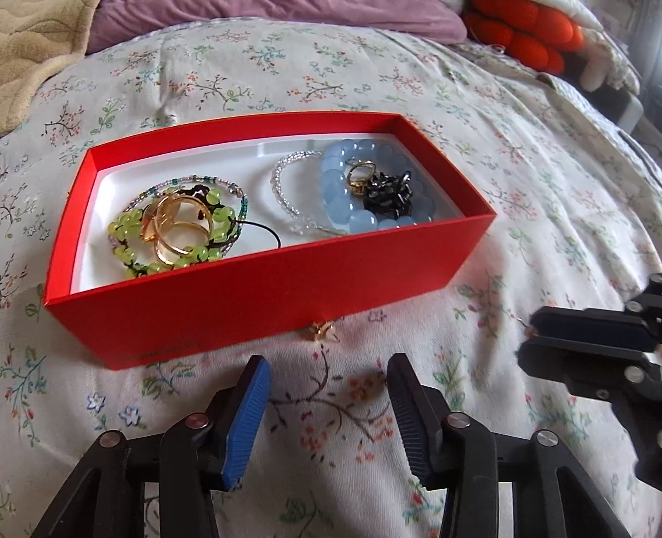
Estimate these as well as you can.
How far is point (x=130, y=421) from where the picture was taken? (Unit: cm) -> 9.5
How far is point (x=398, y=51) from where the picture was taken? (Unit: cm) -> 32.2
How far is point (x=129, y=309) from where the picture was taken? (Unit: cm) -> 8.1
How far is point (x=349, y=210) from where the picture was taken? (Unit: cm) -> 12.9
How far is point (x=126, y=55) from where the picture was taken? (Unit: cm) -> 22.7
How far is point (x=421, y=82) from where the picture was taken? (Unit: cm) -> 30.8
